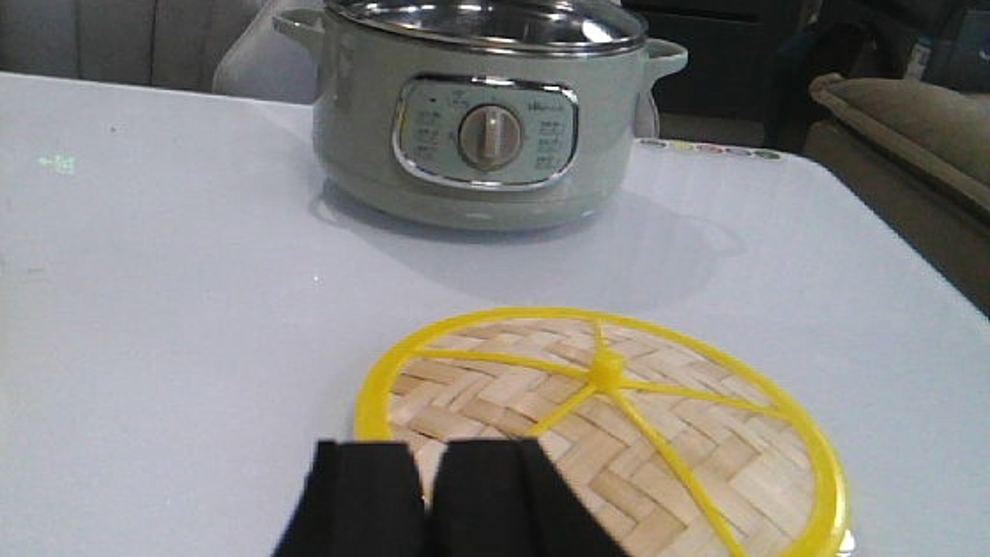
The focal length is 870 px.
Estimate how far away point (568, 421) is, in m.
0.373
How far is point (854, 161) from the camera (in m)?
1.531
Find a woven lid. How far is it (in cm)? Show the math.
Position in the image: (697, 462)
Edges: (405, 341), (837, 547)
Size in the image = sqrt((837 - 405)^2 + (547 - 341)^2) = 479 px
Real size: about 21.3 cm
Depth = focal length * real size / size in the image = 870 * 21.3 / 479 = 38.7 cm
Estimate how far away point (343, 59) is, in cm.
59.0
